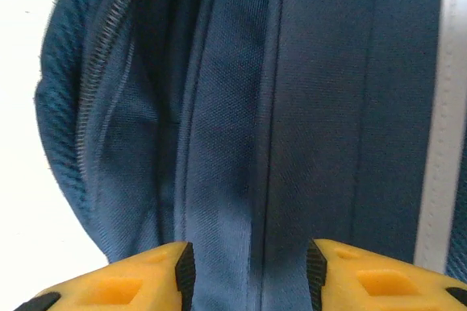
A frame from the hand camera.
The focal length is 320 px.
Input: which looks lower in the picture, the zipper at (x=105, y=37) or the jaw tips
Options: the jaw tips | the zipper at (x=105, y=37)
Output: the jaw tips
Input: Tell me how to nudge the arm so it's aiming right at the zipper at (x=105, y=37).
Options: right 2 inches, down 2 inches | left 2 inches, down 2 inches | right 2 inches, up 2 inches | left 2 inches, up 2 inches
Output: left 2 inches, up 2 inches
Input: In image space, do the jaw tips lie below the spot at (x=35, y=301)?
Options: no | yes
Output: no
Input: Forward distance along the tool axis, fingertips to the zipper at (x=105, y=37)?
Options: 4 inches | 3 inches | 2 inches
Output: 2 inches
